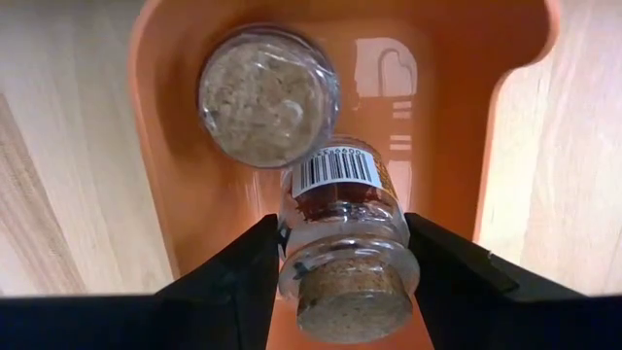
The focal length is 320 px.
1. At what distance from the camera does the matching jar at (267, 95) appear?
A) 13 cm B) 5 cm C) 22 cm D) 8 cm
D
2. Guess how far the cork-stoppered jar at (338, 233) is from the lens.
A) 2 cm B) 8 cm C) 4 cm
B
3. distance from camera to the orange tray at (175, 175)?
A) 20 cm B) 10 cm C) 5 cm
B
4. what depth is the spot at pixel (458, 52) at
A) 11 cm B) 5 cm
A
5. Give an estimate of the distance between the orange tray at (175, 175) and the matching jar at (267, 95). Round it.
4 cm
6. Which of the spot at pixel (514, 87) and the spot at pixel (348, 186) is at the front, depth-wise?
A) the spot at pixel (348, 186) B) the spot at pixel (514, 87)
A
